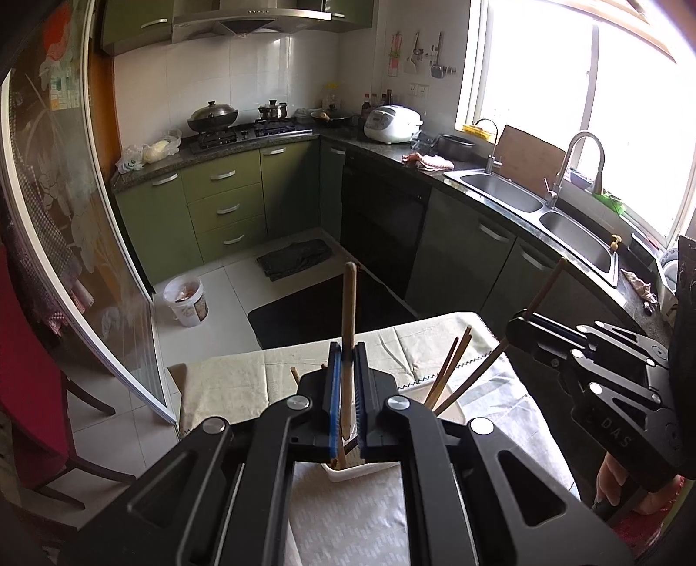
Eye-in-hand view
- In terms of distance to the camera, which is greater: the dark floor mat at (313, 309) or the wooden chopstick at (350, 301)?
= dark floor mat
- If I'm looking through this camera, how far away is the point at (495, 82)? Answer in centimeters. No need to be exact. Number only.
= 101
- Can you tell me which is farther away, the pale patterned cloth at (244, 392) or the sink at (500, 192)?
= sink
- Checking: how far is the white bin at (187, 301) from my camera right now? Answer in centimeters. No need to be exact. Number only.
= 119
